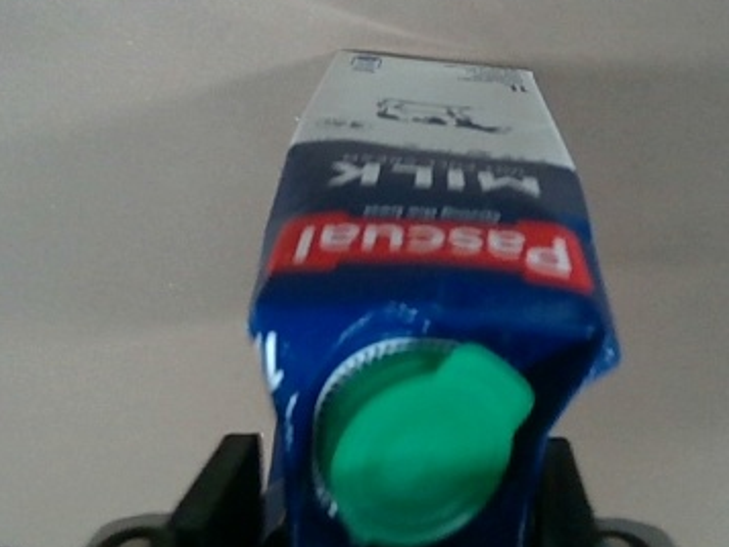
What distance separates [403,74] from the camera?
262 mm

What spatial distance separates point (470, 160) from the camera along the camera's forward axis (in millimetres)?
186

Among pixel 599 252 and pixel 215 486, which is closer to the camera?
pixel 215 486

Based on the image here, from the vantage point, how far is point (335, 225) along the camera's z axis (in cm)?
15.0

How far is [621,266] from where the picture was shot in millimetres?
327

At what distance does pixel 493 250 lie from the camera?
14.3cm

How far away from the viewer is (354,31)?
28.9 centimetres

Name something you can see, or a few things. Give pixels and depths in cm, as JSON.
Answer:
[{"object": "carton", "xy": [427, 252], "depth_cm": 14.1}]

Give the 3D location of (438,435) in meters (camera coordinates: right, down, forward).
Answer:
(0.012, 0.025, 0.124)

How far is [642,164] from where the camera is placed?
1.000 ft

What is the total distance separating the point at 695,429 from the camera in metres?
0.363

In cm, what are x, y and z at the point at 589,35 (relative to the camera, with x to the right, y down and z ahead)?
(8.4, -8.9, 28.3)

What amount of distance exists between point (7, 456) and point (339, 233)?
1.013 ft

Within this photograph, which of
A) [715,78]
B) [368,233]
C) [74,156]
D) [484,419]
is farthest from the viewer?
[74,156]

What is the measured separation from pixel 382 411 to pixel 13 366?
293 millimetres

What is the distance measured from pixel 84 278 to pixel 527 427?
258 mm

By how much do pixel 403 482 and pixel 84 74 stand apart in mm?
236

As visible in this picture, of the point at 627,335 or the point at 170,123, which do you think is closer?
the point at 170,123
